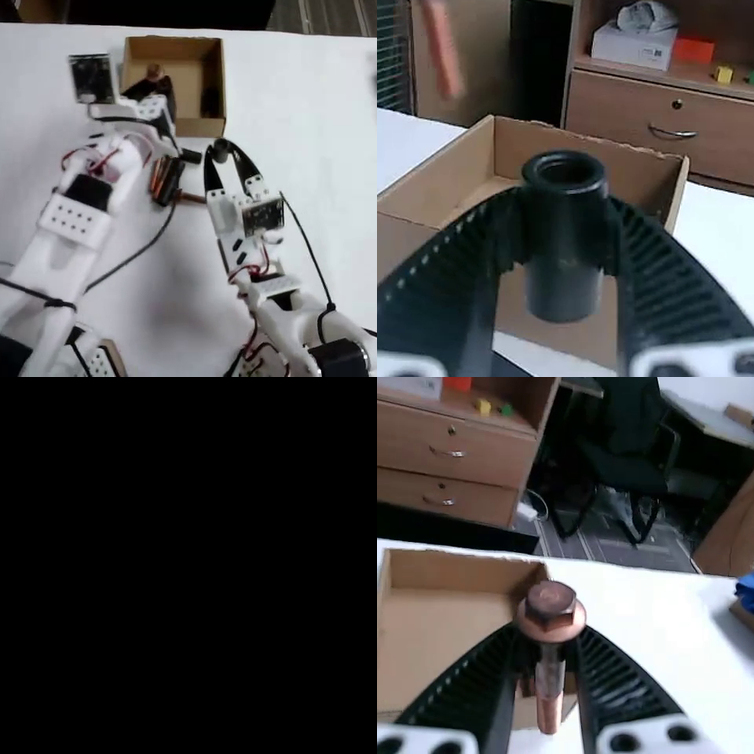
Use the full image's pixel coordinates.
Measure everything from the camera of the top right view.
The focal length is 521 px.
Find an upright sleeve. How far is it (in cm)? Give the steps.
Location: (563, 249)
Endpoints: (565, 323), (567, 150)
Size in the image = √((567 - 565)² + (323 - 150)²) = 173 px
Real size ≈ 4.1 cm
Depth = focal length · real size / size in the image = 521 · 4.1 / 173 = 12.3 cm
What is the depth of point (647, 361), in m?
0.076
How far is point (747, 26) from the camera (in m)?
1.357
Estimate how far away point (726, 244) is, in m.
0.372
